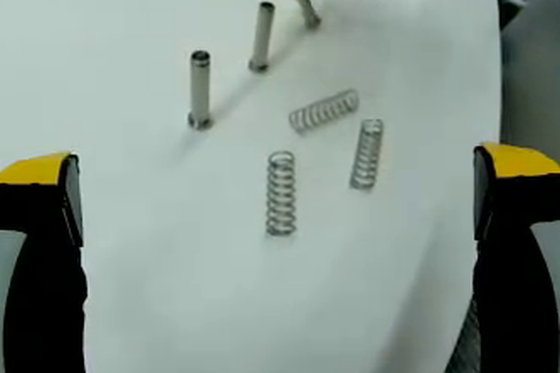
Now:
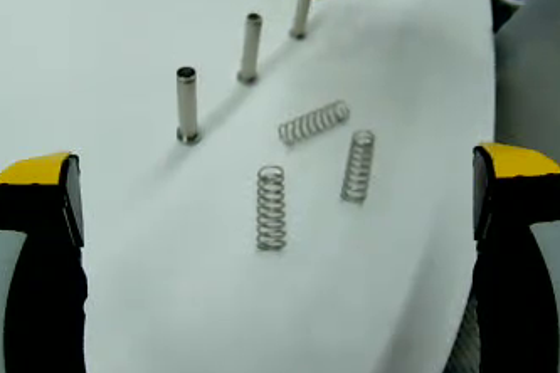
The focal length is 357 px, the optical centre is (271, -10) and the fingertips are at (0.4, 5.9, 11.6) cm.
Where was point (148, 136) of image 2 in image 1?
[158, 123]
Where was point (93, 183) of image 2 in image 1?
[99, 175]
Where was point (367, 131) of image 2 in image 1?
[376, 120]
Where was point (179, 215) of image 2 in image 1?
[189, 200]
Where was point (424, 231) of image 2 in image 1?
[429, 222]
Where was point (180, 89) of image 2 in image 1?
[194, 73]
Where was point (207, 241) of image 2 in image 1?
[217, 225]
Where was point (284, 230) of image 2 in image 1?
[293, 215]
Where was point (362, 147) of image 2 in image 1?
[371, 135]
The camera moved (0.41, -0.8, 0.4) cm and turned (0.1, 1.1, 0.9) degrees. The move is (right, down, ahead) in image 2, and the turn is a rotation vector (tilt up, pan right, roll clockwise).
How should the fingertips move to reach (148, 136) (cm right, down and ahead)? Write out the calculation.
Same point in image 1: (158, 123)
Lens distortion: too large to triangulate
Estimated depth ≈ 21.7 cm
Right of the camera ≈ -8.3 cm
Down from the camera ≈ 9.9 cm
From the fingertips = (right, down, depth) − fingertips = (-8.3, 9.9, 21.7) − (0.4, 5.9, 11.6) = (-8.7, 4.0, 10.1) cm
Between the fingers? no
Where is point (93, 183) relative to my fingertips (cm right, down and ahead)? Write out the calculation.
Same point in image 1: (99, 175)
Lens distortion: too large to triangulate
Estimated depth ≈ 17.5 cm
Right of the camera ≈ -10.9 cm
Down from the camera ≈ 11.8 cm
From the fingertips = (right, down, depth) − fingertips = (-10.9, 11.8, 17.5) − (0.4, 5.9, 11.6) = (-11.3, 5.9, 5.9) cm
Between the fingers? no
